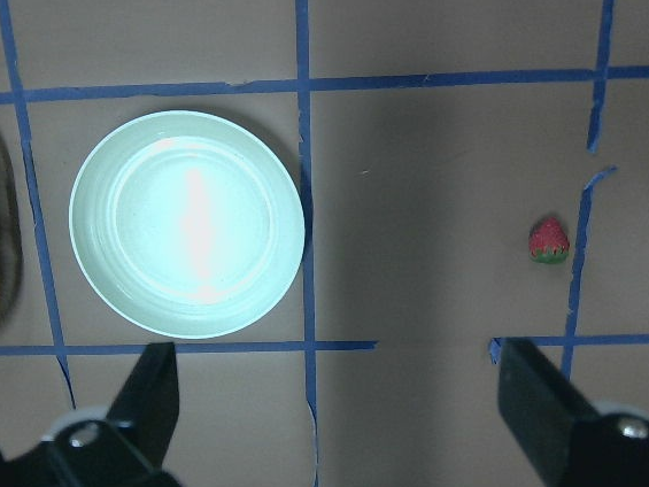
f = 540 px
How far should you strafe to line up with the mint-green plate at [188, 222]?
114 mm to the left, more or less.
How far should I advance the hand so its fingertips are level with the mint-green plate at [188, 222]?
About 309 mm along the axis.
